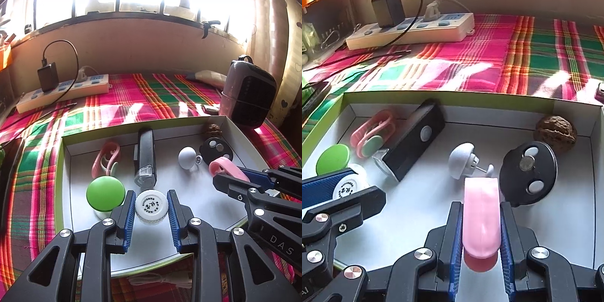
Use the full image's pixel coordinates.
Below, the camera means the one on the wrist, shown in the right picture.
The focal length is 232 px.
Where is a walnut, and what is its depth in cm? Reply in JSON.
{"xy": [556, 129], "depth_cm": 15.4}
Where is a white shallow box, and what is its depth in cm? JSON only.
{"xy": [603, 161], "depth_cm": 13.9}
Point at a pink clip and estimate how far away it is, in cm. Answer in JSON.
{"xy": [481, 218], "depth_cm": 10.4}
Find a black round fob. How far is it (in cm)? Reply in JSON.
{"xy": [530, 173], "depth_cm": 14.4}
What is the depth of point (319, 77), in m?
0.334
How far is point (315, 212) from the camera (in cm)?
9.5
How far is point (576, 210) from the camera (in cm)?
14.2
